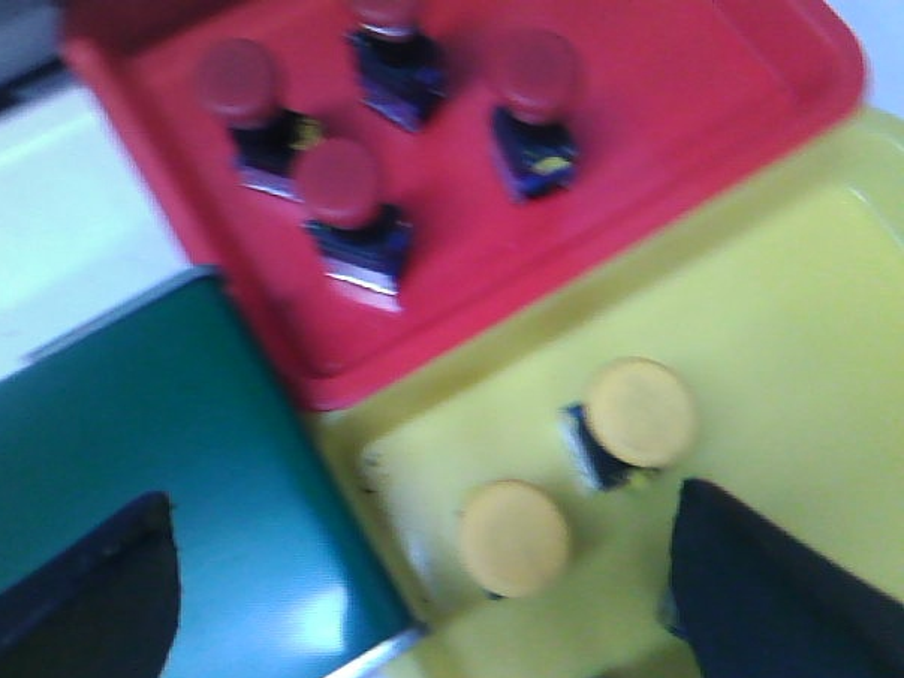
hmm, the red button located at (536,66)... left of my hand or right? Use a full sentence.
Relative to the gripper, the red button located at (536,66) is on the right.
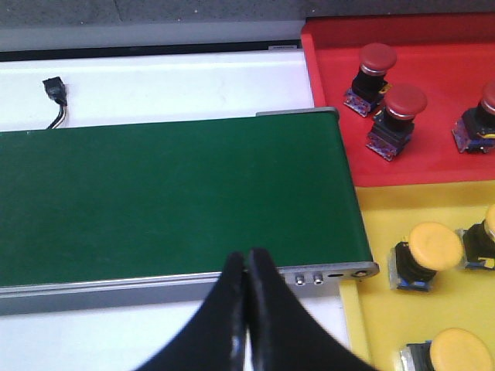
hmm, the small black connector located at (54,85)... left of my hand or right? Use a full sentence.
Relative to the gripper, the small black connector located at (54,85) is on the left.
